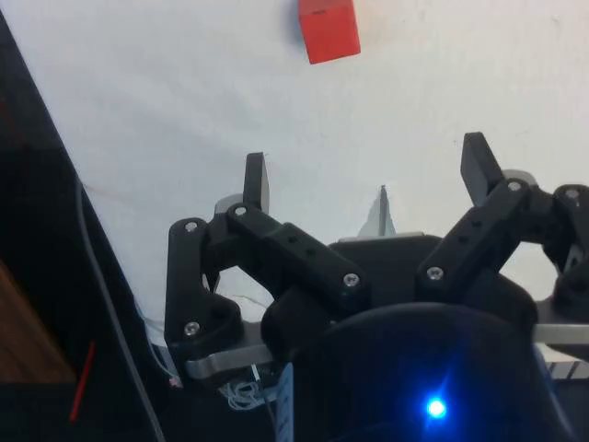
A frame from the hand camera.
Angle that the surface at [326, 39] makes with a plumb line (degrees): 88
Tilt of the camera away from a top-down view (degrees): 46
